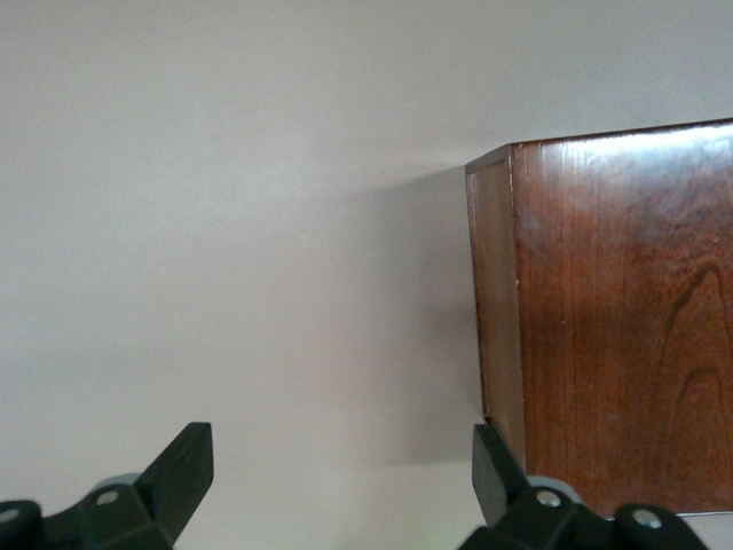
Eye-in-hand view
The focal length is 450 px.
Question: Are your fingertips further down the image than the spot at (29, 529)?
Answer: No.

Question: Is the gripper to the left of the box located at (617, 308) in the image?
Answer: Yes.

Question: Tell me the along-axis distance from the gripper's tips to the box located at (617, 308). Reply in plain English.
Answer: For the fingertips to be even with the box located at (617, 308), the arm must advance 0.211 meters.

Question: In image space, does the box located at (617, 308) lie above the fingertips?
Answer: Yes.

